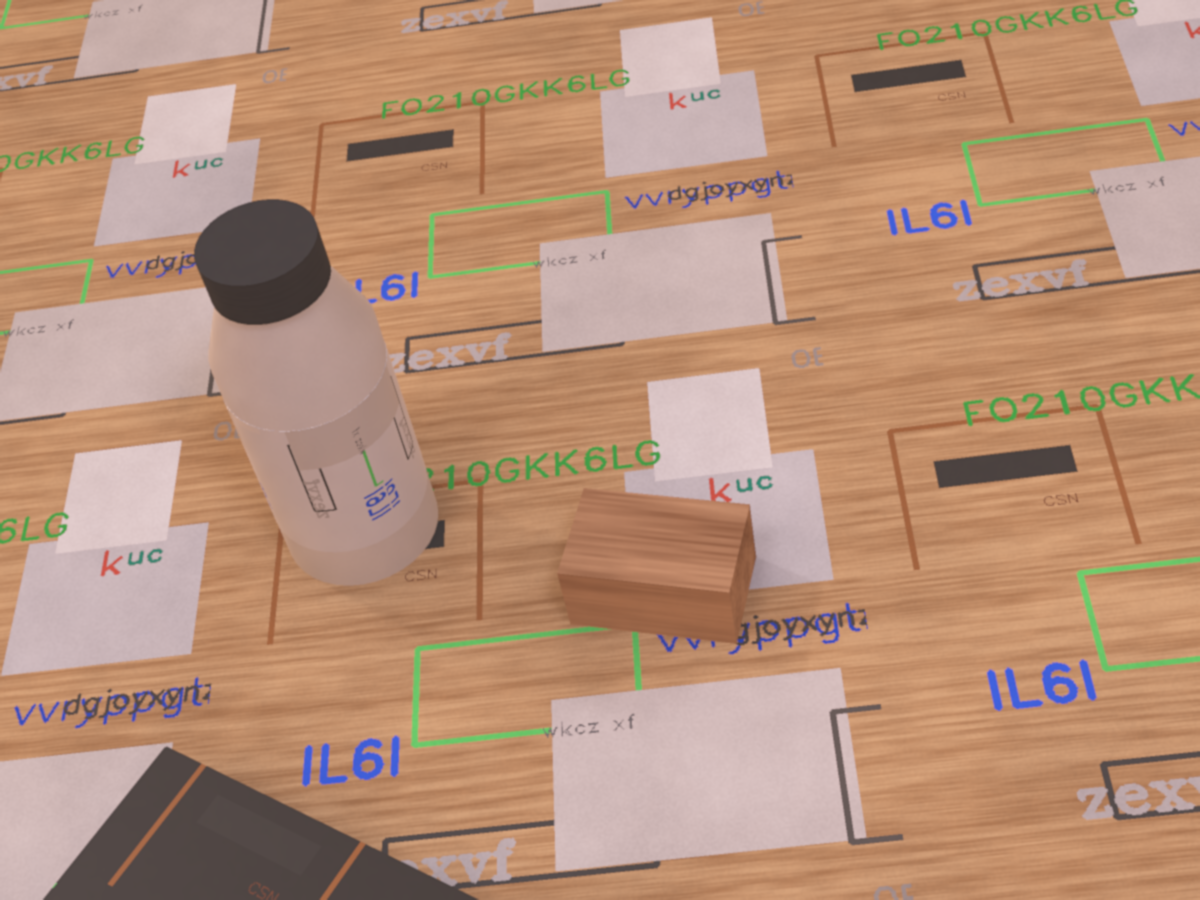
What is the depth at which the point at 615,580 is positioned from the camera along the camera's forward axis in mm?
456

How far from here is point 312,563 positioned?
1.616 feet

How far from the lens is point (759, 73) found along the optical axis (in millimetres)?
617

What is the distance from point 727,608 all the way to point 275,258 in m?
0.140

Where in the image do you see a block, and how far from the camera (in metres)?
(658, 565), 0.457 metres

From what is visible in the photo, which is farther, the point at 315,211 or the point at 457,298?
the point at 315,211

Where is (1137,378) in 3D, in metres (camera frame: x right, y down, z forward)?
(0.149, -0.020, 0.505)

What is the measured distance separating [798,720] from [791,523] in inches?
2.45

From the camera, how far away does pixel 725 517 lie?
0.464m

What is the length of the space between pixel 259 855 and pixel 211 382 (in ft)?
0.598

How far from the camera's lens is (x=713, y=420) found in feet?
1.694

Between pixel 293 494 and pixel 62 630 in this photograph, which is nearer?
pixel 293 494

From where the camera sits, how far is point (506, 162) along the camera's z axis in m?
0.605

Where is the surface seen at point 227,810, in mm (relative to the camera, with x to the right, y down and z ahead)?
(-88, 85, 428)

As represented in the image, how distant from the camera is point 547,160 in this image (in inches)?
23.72

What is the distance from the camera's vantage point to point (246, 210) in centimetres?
43.7

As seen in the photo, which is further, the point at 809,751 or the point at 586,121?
the point at 586,121

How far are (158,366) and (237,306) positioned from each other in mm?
147
